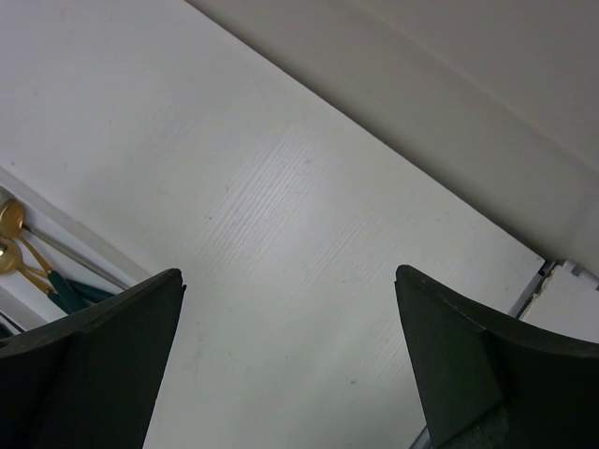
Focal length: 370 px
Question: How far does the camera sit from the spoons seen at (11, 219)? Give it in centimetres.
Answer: It's about 39.0 centimetres away.

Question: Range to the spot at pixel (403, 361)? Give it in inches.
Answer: 14.9 inches, roughly.

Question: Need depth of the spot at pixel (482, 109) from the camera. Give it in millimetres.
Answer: 269 millimetres, roughly.

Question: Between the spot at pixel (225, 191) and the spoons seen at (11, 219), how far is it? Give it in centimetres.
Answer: roughly 22.9 centimetres

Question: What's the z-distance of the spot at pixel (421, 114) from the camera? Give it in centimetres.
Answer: 32.6 centimetres or so.

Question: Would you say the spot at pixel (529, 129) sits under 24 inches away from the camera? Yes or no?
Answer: yes

